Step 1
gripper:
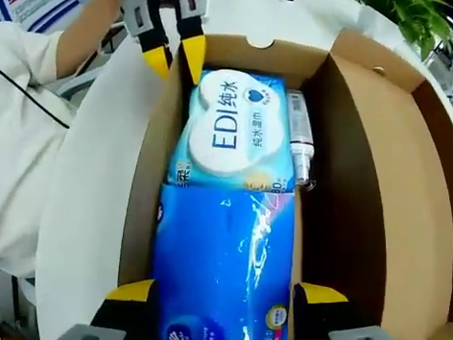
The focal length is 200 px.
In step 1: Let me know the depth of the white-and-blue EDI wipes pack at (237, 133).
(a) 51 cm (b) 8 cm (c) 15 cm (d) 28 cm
(c)
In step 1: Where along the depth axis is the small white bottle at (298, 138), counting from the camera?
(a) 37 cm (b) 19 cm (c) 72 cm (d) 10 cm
(b)
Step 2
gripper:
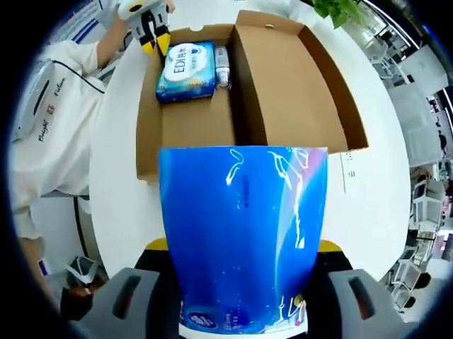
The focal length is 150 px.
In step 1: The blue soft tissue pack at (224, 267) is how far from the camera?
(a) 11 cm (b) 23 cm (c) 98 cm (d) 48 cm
(a)
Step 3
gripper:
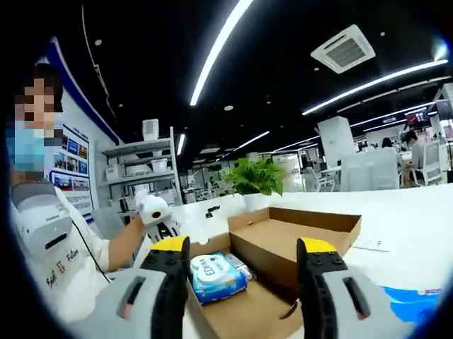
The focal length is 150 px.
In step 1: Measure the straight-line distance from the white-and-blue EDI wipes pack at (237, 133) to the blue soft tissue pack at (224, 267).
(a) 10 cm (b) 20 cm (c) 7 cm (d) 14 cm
(a)
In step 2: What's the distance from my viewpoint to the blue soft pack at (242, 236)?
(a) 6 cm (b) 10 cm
(a)
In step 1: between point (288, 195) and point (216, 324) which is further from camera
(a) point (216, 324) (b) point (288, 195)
(b)
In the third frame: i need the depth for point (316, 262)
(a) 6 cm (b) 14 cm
(a)
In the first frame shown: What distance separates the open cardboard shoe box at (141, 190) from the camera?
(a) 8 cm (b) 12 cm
(b)
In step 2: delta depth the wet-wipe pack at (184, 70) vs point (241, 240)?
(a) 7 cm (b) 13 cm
(b)
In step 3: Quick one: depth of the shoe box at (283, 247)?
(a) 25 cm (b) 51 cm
(a)
